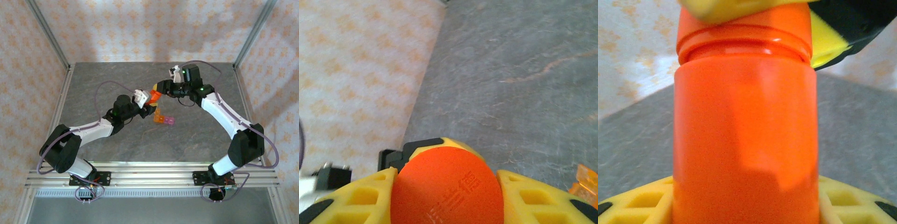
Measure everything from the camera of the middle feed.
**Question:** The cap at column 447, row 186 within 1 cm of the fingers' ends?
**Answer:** no

